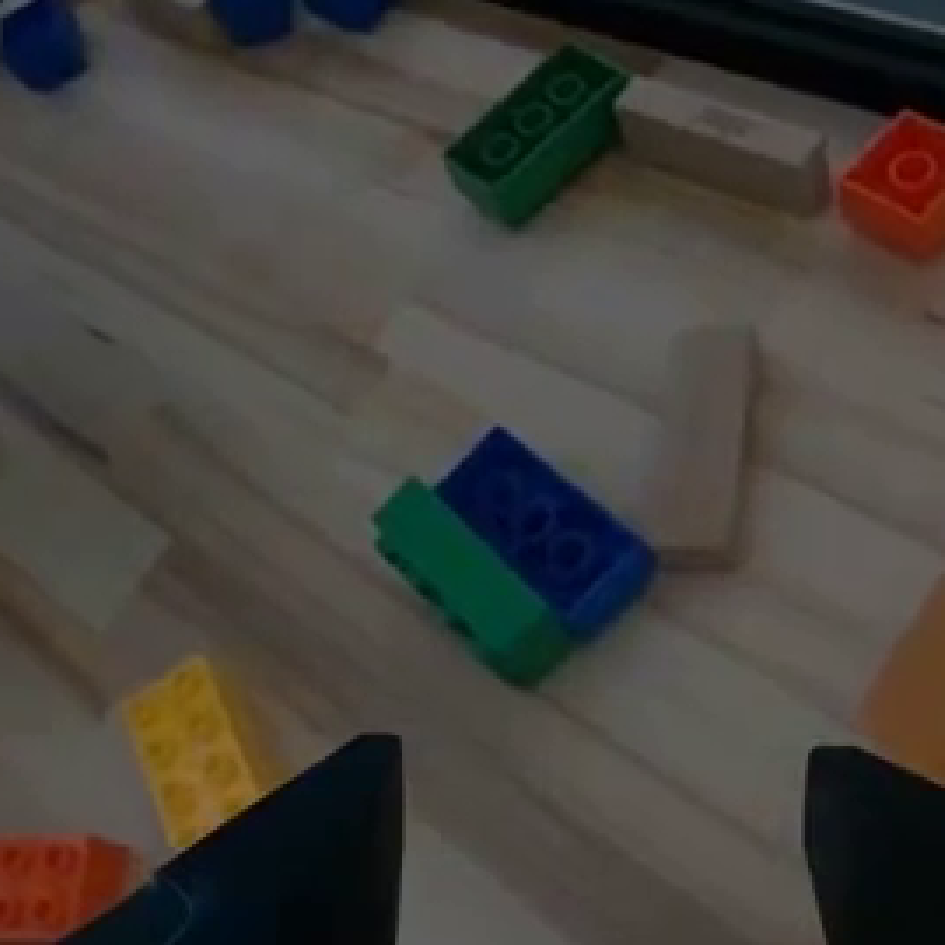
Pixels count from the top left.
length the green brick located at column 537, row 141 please 7.0 centimetres
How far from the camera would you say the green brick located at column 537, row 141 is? 39.9 centimetres
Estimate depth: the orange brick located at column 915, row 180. 34.7 centimetres
